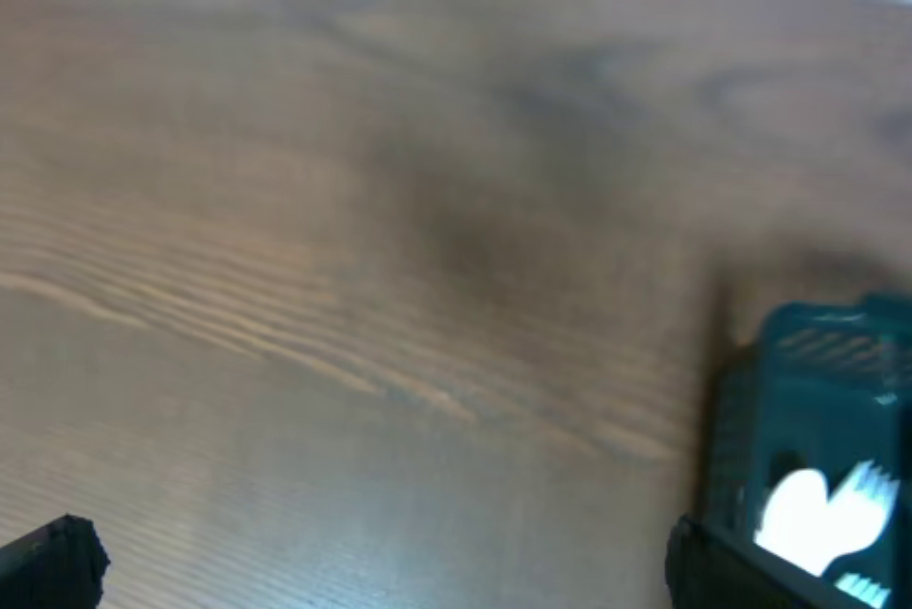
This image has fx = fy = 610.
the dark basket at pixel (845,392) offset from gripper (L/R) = Right 27 centimeters.
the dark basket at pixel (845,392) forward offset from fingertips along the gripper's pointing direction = 23 centimeters.
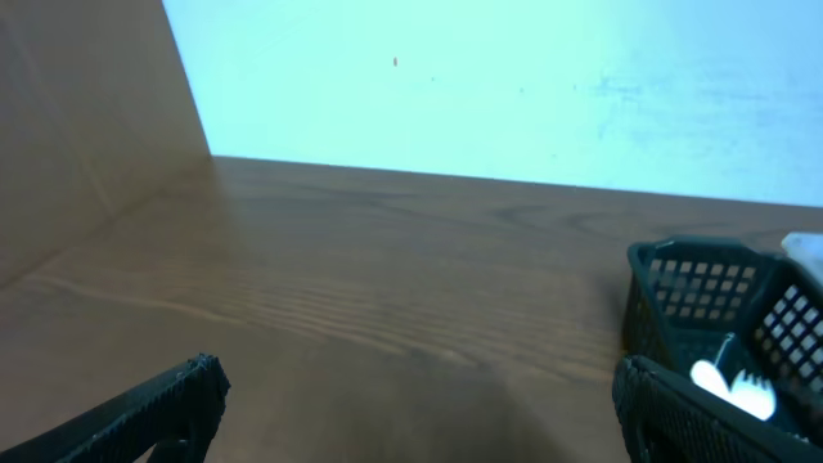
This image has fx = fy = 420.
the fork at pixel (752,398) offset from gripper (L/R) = Right 25 centimeters.
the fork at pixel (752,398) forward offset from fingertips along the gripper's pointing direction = 15 centimeters.
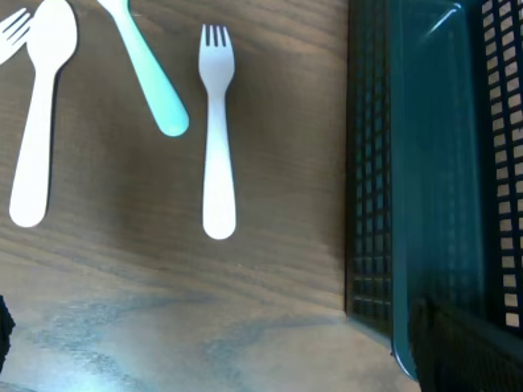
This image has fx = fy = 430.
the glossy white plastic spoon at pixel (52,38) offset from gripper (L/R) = Left 11 centimeters.
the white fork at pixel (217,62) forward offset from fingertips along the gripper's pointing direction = 25 centimeters.
